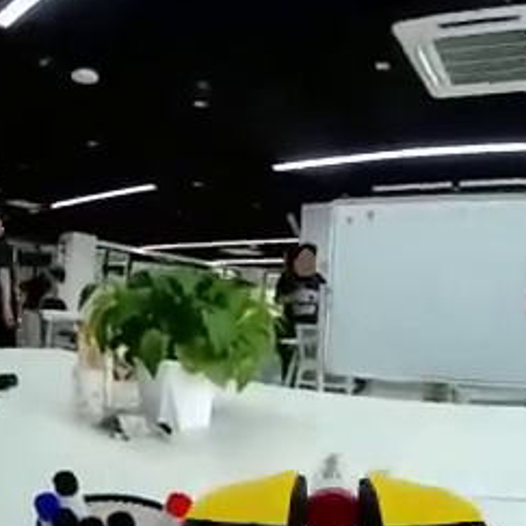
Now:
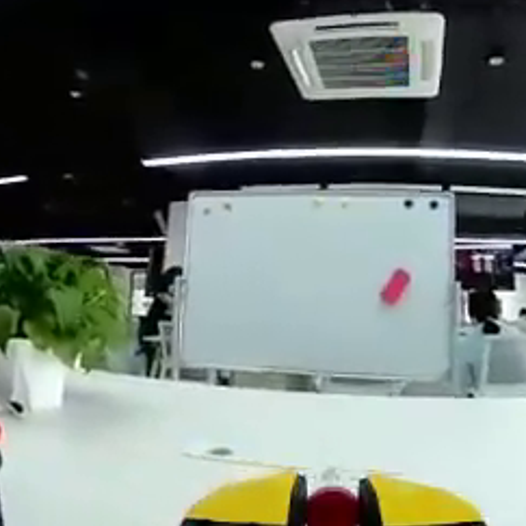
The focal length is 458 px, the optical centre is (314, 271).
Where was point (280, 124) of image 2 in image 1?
[408, 124]
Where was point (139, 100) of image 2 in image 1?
[265, 107]
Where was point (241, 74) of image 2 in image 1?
[366, 76]
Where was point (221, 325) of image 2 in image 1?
[365, 333]
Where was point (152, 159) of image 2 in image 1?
[282, 163]
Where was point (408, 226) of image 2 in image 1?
out of view
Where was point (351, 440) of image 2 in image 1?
[508, 460]
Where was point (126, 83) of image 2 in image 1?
[250, 91]
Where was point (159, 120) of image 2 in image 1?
[286, 126]
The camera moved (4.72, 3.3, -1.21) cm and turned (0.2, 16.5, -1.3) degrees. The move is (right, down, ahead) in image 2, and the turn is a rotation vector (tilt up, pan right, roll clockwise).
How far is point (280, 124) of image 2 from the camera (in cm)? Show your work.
In image 1: (408, 124)
Lens distortion: too large to triangulate
Depth ≈ 383.2 cm
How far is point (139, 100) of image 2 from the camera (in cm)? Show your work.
In image 1: (265, 107)
Lens distortion: too large to triangulate
Depth ≈ 333.4 cm
